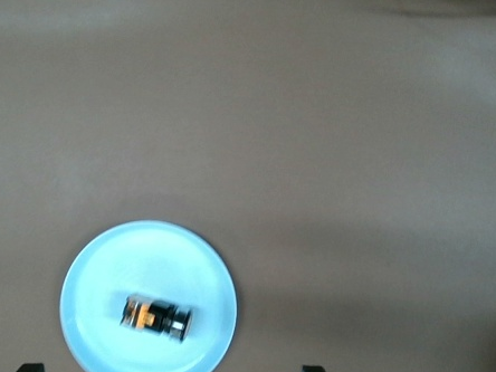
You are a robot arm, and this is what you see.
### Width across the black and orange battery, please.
0.03 m

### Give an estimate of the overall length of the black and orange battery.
0.07 m

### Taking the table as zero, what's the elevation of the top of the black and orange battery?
0.04 m

